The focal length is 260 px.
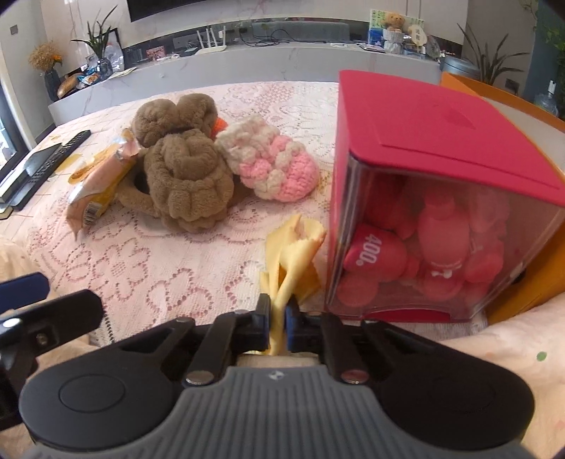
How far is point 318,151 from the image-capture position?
0.914ft

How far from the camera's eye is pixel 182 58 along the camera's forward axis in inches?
52.46

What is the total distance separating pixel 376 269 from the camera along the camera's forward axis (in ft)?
0.396

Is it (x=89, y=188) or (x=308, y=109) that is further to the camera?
(x=308, y=109)

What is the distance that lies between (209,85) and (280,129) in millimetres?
1521

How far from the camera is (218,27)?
1.311 metres

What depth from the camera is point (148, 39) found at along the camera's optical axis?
1363mm

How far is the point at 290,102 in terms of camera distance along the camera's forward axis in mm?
378

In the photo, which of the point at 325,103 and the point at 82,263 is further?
the point at 325,103

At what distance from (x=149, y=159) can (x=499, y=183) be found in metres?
0.228

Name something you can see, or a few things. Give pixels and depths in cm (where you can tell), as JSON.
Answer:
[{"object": "pink box", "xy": [423, 169], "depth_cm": 7.4}, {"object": "orange tray", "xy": [530, 105]}, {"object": "yellow cloth", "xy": [295, 247]}, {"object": "brown plush headband", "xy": [184, 176], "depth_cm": 18.8}, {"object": "snack packet", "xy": [95, 190], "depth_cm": 20.0}]

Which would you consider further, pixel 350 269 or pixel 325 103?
pixel 325 103

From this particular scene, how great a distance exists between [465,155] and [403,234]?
44 millimetres

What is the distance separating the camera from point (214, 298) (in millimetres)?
173

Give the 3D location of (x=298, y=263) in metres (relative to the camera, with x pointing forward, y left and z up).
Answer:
(0.123, -0.009, -0.011)

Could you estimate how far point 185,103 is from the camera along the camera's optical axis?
20.3cm

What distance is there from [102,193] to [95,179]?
0.068 feet

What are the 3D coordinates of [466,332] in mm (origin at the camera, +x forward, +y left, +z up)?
(145, -133, -66)
